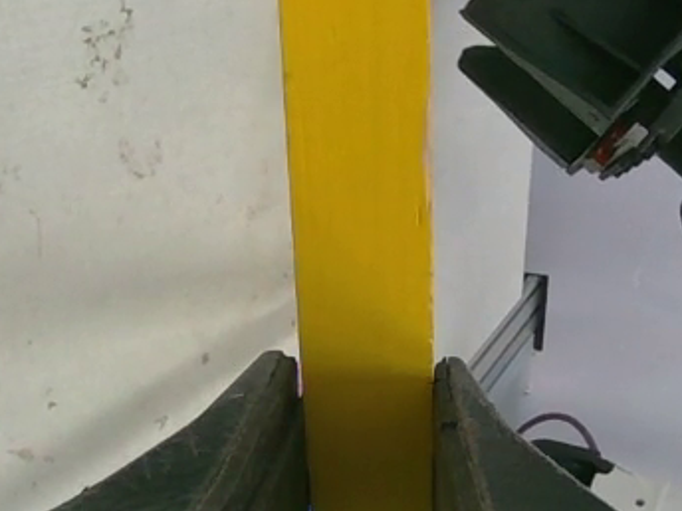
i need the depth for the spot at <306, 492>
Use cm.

Approx. 13.3 centimetres

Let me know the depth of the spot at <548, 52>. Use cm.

Approx. 35.2 centimetres

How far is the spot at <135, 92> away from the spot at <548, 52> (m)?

Approx. 0.167 metres

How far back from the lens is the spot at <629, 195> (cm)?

Approx. 83.2 centimetres

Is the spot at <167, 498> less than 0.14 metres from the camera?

Yes

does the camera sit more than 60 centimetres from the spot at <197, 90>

No

